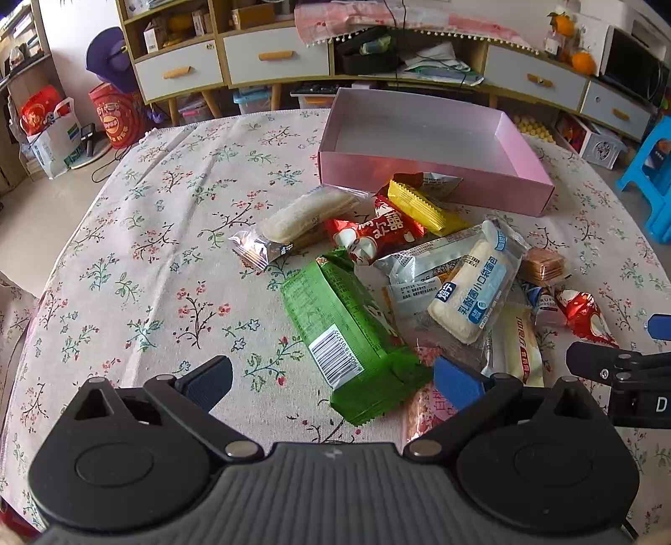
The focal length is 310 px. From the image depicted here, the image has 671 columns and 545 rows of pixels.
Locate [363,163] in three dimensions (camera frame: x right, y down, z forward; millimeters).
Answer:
(29, -114, 276)

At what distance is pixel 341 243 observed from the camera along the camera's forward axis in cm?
24.0

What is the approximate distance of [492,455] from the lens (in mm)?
53

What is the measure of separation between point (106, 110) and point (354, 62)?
1090mm

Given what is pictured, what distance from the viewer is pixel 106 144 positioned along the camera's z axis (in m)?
1.140

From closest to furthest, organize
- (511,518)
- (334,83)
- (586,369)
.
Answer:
(511,518)
(586,369)
(334,83)

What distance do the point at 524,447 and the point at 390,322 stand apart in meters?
0.142

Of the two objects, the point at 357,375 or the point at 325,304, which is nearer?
the point at 357,375

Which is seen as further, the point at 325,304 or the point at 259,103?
the point at 259,103

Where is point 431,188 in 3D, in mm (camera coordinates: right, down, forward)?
(89, -87, 262)

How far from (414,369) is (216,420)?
0.114 meters

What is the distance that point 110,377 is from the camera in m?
0.195

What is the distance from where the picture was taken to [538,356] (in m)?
0.185

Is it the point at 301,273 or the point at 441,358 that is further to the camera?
the point at 301,273

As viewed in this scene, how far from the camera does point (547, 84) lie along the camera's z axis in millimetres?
775

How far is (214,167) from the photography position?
34.5 cm

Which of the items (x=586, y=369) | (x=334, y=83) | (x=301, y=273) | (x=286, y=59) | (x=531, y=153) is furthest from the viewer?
(x=334, y=83)

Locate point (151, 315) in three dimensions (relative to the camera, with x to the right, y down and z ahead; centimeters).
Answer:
(-15.1, 2.5, 22.9)

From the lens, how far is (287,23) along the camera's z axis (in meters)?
0.739

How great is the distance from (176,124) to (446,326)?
134.8 cm

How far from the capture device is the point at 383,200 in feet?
0.835

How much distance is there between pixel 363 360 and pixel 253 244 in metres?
0.125

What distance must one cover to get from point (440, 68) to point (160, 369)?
3.673 feet
